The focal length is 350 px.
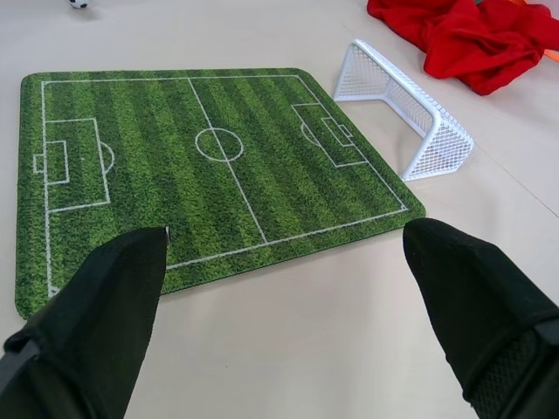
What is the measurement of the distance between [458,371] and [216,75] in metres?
0.289

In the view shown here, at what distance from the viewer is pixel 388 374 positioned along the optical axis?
0.508 ft

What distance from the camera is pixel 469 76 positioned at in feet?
1.304

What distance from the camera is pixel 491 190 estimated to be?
272mm

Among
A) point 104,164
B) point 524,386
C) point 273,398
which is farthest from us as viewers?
point 104,164

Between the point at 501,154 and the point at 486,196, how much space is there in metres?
0.078

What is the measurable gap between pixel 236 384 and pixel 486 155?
0.292 m

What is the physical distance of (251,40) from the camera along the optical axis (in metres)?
0.366

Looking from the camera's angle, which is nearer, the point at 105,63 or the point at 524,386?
the point at 524,386

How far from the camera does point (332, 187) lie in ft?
0.773

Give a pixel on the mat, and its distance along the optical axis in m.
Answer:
(209, 166), 0.225 m

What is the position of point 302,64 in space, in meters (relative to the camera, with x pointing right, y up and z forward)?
(0.028, 0.148, 0.353)

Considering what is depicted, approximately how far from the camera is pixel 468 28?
41.7 cm

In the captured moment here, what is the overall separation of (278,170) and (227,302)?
103mm

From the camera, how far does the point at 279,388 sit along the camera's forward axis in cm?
14.3

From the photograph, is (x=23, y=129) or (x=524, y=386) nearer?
(x=524, y=386)

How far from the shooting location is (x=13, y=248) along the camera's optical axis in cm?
16.2

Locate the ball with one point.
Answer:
(78, 4)

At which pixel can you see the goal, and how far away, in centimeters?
(407, 105), 32.4 centimeters

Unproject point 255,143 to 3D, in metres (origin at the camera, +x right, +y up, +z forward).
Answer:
(-0.014, 0.047, 0.251)
